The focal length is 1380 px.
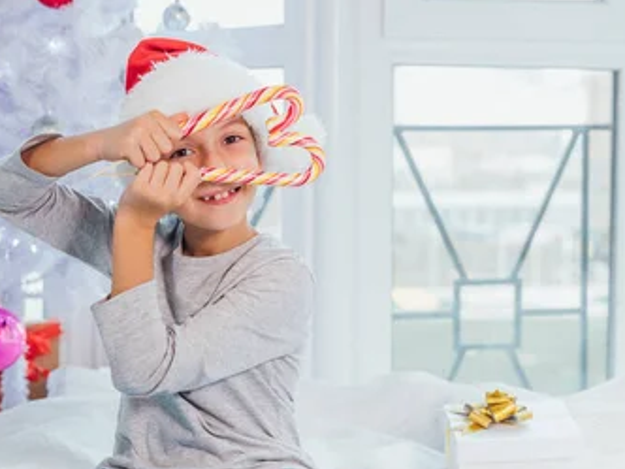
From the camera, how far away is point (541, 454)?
190 cm

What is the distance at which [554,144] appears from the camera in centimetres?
334

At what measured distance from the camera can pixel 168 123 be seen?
5.15 ft

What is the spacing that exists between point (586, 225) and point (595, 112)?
272 mm

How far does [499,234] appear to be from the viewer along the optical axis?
3359 mm

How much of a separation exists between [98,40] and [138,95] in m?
1.00

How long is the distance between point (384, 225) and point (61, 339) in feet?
2.56

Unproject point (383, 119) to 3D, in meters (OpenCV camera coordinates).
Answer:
(0.16, -0.26, 3.16)

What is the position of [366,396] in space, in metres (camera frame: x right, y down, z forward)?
(0.09, 0.28, 2.37)

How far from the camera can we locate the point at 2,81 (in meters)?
2.63

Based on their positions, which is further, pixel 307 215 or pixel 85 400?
pixel 307 215

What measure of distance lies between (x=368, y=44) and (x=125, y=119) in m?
1.48

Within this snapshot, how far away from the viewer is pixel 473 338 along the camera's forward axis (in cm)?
334

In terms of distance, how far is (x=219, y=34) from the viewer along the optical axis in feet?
9.02

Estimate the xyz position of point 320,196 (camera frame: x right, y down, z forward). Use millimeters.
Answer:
(19, -84, 3106)

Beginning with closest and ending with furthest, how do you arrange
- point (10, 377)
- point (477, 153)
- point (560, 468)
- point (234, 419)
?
point (234, 419)
point (560, 468)
point (10, 377)
point (477, 153)

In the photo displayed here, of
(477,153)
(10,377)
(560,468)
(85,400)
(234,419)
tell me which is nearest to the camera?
(234,419)

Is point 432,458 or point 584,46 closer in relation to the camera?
point 432,458

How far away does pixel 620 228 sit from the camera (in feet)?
10.8

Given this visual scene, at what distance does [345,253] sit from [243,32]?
549 millimetres

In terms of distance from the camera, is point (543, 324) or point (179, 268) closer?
point (179, 268)

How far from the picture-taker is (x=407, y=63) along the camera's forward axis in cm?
315

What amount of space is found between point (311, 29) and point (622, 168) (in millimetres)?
805
